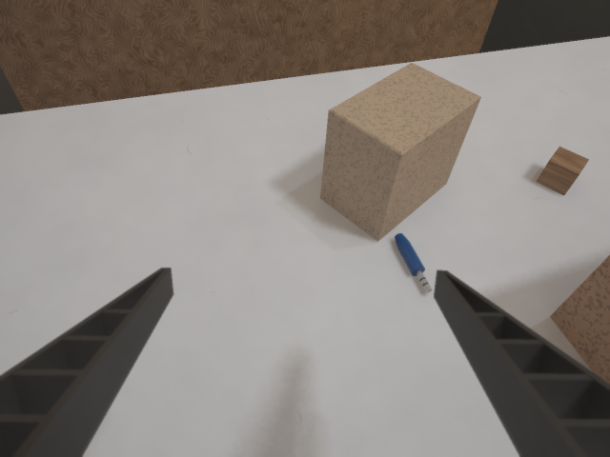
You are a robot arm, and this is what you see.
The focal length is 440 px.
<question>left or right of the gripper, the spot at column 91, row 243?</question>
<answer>Easy: left.</answer>
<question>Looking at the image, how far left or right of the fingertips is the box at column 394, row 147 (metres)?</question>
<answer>From here, 0.045 m to the right.</answer>
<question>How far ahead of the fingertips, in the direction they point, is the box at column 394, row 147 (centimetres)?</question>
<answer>8.7 cm along the approach axis.</answer>
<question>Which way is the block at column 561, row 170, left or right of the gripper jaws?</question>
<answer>Pretty sure it's right.</answer>
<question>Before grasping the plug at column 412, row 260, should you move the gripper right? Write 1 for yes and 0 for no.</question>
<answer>1</answer>
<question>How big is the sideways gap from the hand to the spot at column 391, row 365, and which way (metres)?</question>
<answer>0.044 m to the right, roughly.</answer>
